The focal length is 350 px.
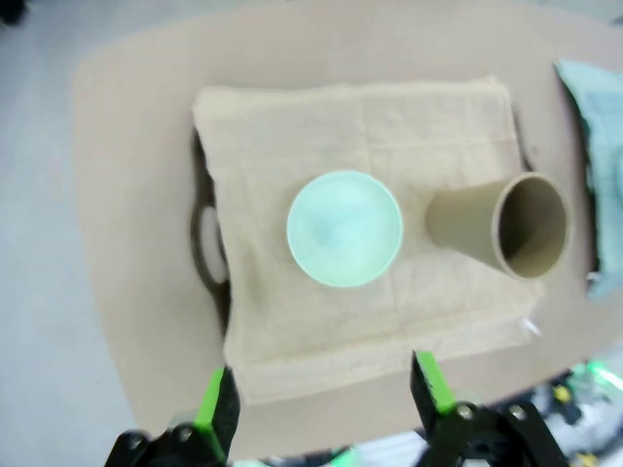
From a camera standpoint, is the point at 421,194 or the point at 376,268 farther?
the point at 421,194

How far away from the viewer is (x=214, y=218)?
38.5 cm

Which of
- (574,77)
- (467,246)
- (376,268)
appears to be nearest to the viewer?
(467,246)

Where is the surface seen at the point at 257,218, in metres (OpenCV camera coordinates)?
(-0.058, -0.023, 0.385)

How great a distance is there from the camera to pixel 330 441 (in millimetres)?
424

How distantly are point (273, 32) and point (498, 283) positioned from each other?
16.64 inches

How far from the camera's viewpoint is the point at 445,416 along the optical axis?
9.5cm

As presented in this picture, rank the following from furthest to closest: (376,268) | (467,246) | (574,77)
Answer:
(574,77) → (376,268) → (467,246)

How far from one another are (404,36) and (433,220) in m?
0.23

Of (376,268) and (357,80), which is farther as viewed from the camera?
(357,80)

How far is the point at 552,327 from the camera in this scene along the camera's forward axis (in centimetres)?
43.5

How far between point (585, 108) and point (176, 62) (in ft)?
1.86

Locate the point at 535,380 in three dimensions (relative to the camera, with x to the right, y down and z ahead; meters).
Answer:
(0.355, 0.222, 0.443)

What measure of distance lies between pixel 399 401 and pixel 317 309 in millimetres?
175

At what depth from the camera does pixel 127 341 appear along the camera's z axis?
1.292 ft

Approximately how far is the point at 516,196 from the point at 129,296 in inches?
17.36

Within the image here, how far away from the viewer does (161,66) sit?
0.37m

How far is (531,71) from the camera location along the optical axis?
0.40 meters

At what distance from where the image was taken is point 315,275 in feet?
1.13

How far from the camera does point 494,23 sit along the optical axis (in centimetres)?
38.6

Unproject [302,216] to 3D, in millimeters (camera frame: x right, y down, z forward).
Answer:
(-8, -24, 369)

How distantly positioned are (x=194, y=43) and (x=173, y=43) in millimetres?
27

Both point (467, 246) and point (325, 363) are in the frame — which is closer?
point (467, 246)
